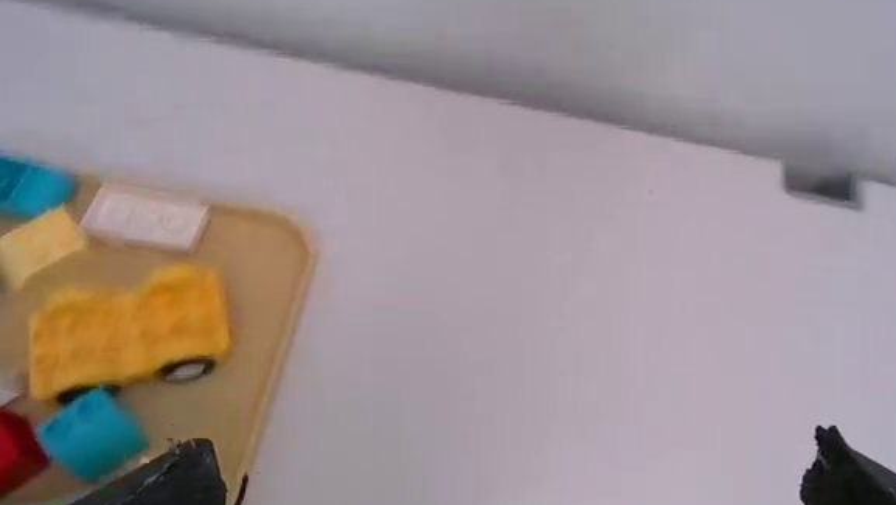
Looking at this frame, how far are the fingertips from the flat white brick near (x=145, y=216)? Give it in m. 0.35 m.
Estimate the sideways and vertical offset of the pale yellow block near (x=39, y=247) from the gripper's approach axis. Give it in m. 0.26 m to the left and 0.07 m down.
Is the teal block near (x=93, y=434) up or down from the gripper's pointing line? Down.
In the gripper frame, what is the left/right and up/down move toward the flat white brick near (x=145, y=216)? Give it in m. 0.22 m to the left and 0.07 m down.
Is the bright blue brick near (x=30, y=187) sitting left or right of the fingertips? Left.
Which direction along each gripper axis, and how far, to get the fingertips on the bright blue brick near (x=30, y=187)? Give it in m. 0.28 m to the left, 0.04 m down and 0.26 m forward.
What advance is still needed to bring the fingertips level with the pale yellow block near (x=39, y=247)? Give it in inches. 9 in.
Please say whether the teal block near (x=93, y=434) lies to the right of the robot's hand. No.
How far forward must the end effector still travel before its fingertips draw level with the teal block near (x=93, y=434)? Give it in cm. 15 cm.
